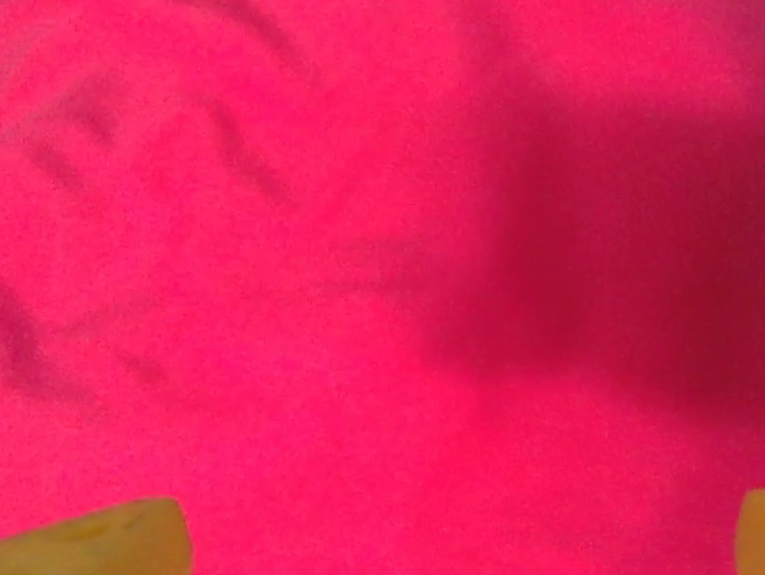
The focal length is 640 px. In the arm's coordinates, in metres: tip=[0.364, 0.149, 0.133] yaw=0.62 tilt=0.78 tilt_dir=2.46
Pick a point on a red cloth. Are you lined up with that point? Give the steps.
Red cloth: pixel (447, 235)
Spot straight below the gripper: (555, 500)
Offset right in the image ≈ -0.034 m
Offset up in the image ≈ 0.093 m
Image right, in the arm's axes = (cos(yaw), sin(yaw)) = (cos(0.62), sin(0.62)) = (0.814, 0.581)
Image up, in the arm's axes = (-sin(yaw), cos(yaw)) = (-0.581, 0.814)
Move = offset right × image right + offset up × image up = -0.034 × (0.814, 0.581) + 0.093 × (-0.581, 0.814) = (-0.082, 0.056) m
Goal = tip + move = (0.364, 0.149) + (-0.082, 0.056) = (0.282, 0.205) m
Distance to move = √((-0.082)² + 0.056²) = 0.099 m
Lined up (within 0.02 m)? 0.099 ≥ 0.02, so no
